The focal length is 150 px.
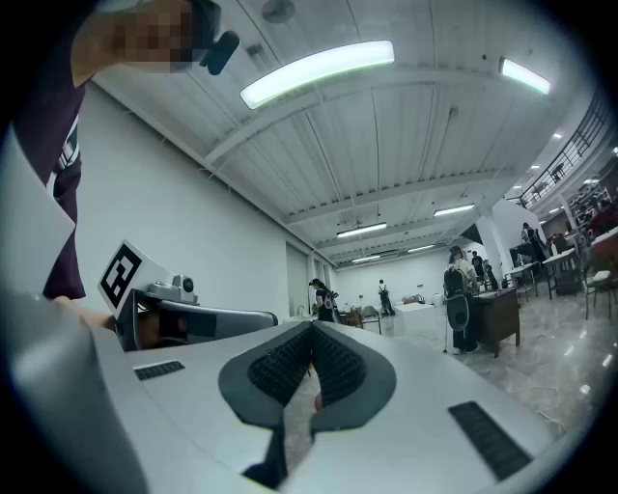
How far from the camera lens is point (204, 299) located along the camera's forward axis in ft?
4.34

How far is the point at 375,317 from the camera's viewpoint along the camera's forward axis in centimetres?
392.8

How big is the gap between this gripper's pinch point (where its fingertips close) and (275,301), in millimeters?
2707

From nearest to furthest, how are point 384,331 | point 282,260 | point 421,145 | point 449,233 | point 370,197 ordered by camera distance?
point 421,145 → point 370,197 → point 282,260 → point 384,331 → point 449,233

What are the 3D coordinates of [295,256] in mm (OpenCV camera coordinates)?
(-525, 214, 4307)

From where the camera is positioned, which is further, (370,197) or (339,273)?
(339,273)

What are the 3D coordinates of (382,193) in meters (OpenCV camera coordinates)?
(1.347, -1.085, 2.590)

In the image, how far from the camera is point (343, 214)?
3437mm

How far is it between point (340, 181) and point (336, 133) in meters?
0.90

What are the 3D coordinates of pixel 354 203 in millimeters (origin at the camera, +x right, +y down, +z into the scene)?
(810, -904, 2741)

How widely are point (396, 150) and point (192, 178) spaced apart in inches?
112.05

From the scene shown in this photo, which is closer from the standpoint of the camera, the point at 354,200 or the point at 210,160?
the point at 210,160

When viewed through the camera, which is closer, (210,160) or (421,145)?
(210,160)

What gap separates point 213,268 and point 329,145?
2187 mm

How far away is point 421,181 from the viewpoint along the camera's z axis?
7.756ft

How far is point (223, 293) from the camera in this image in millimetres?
1586

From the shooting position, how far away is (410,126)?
4.627 ft

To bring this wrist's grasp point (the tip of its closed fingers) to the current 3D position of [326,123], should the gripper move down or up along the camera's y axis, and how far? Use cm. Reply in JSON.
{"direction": "up", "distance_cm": 157.6}

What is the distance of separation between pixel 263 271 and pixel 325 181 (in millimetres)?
1898

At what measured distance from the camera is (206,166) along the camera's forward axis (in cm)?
145.5

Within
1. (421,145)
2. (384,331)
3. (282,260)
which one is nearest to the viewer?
(421,145)

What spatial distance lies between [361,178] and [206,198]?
2.43 metres

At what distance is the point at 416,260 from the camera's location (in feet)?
17.12

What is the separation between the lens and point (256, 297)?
2.12 meters

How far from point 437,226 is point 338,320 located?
4782mm

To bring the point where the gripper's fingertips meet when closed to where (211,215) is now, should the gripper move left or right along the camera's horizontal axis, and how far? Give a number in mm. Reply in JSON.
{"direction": "left", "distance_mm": 1309}

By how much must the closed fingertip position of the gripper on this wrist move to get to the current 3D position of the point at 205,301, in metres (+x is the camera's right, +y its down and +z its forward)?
(-1.174, 0.520, 1.221)
